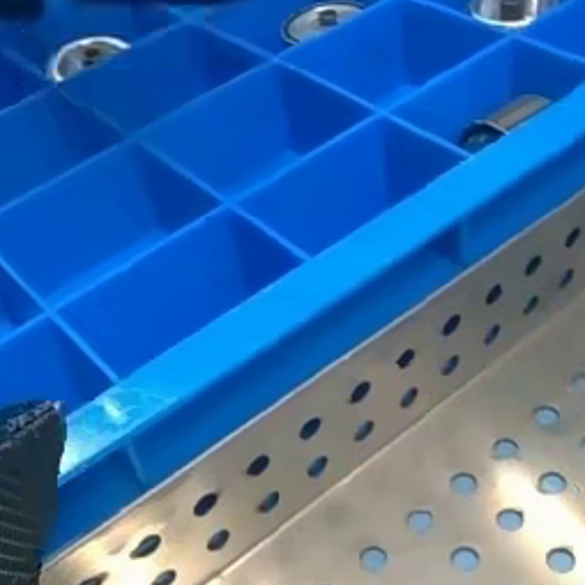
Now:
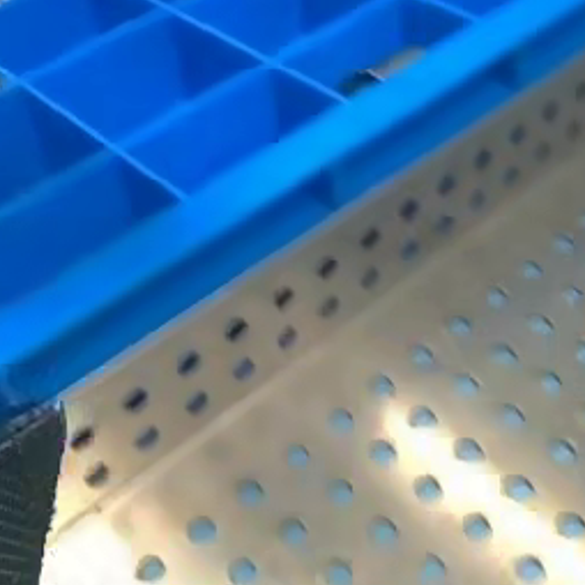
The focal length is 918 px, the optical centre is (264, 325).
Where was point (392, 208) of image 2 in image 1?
[517, 264]
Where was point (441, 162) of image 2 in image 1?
[565, 216]
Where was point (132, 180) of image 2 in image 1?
[249, 237]
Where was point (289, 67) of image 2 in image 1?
[400, 118]
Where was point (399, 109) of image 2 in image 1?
[524, 163]
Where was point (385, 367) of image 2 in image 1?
[510, 429]
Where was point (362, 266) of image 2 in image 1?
[486, 323]
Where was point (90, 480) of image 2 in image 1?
[213, 545]
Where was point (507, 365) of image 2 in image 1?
out of view
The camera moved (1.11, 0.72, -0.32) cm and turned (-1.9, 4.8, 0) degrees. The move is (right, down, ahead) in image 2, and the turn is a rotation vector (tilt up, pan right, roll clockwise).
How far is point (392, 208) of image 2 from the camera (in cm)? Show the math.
In image 1: (517, 264)
Lens distortion: small
Without the rotation = (517, 264) rotated by (1.9, -4.8, 0) degrees = (436, 235)
Disparity in x = 436 − 392 = 44 px
Pixels from centre = 436 − 264 = 172 px
Depth = (focal length × move right − pixels from centre × move ahead) / disparity = (918 × 1.11 − 172 × (-0.32)) / 44 = (1018.98 − (-55.04)) / 44 = 1074.02 / 44 = 24.4 cm
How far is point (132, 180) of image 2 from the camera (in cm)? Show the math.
In image 1: (249, 237)
Lens distortion: small
Without the rotation = (249, 237) rotated by (1.9, -4.8, 0) degrees = (172, 206)
Disparity in x = 172 − 132 = 40 px
Pixels from centre = 172 − 264 = -92 px
Depth = (focal length × move right − pixels from centre × move ahead) / disparity = (918 × 1.11 − (-92) × (-0.32)) / 40 = (1018.98 − 29.44) / 40 = 989.54 / 40 = 24.7 cm
